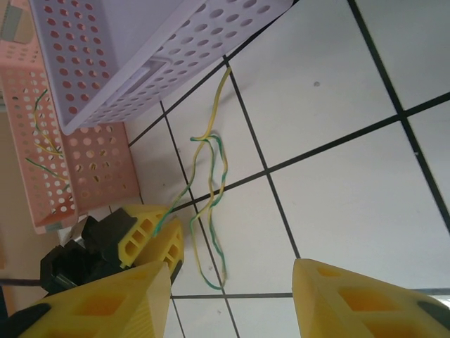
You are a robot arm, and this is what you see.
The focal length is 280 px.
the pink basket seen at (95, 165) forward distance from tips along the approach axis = 8.7 inches
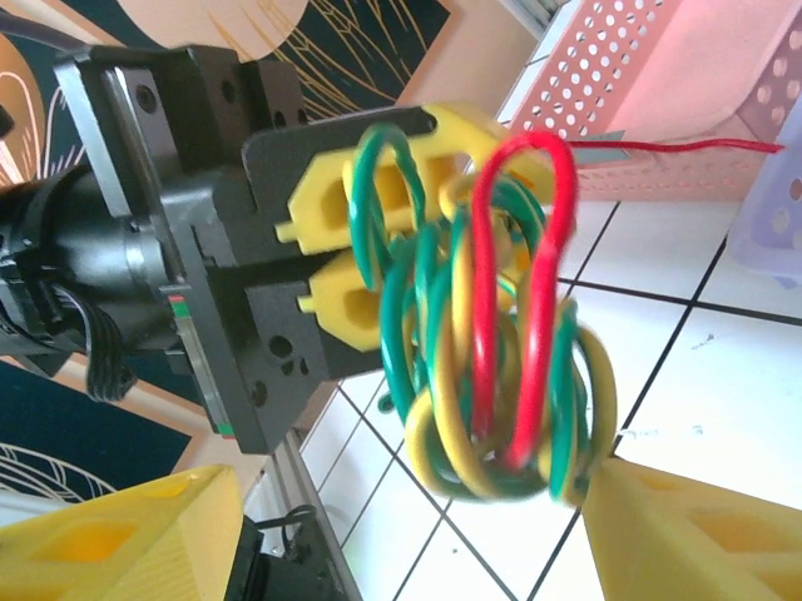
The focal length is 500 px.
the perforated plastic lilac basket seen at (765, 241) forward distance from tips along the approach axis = 4.4 inches
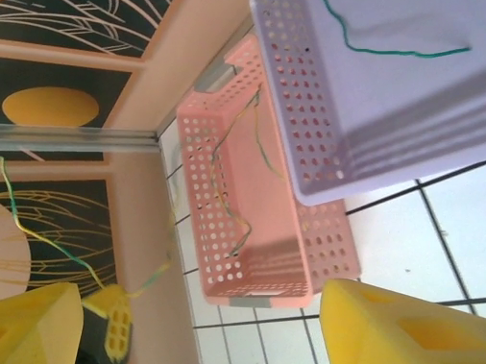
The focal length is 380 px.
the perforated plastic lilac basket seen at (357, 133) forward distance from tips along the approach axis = 11.8 inches
